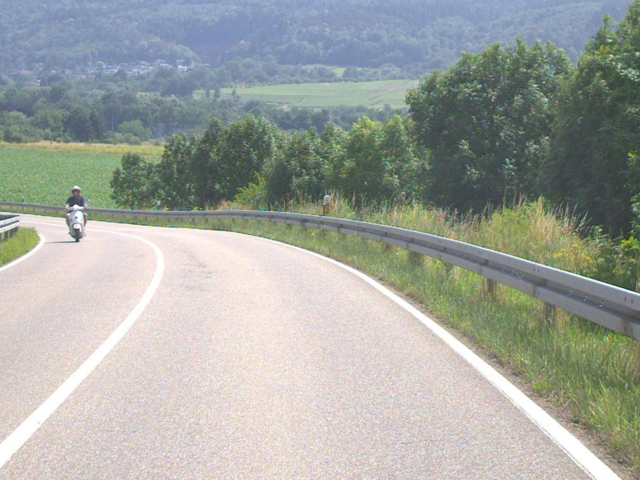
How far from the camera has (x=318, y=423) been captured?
36.8ft

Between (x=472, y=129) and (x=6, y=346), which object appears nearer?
(x=6, y=346)

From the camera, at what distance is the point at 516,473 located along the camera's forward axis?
9226 mm

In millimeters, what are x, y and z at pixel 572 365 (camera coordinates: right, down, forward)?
(1794, 886, 12906)

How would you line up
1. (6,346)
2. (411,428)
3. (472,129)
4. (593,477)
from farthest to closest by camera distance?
1. (472,129)
2. (6,346)
3. (411,428)
4. (593,477)

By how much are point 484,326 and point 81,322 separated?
5012 millimetres

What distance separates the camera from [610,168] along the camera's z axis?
32.8 meters

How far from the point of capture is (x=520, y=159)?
46.5 m

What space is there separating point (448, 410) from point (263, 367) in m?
3.16

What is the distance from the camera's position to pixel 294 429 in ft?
35.4

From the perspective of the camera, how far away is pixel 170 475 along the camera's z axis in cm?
928

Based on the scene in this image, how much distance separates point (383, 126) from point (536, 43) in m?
16.3

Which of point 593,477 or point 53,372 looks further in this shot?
point 53,372

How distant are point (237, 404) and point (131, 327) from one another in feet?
22.1

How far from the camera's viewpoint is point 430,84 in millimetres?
49696

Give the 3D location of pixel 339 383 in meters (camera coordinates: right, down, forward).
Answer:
(0.15, 1.05, 13.38)

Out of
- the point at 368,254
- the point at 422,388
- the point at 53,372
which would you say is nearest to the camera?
the point at 422,388

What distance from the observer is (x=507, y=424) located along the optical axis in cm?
1108

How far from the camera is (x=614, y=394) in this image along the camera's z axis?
11.3m

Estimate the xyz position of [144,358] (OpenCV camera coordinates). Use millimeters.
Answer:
(-1502, 1009, 15539)

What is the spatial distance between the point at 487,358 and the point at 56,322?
661 cm

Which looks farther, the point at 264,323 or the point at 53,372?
the point at 264,323

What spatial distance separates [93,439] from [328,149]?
6831cm
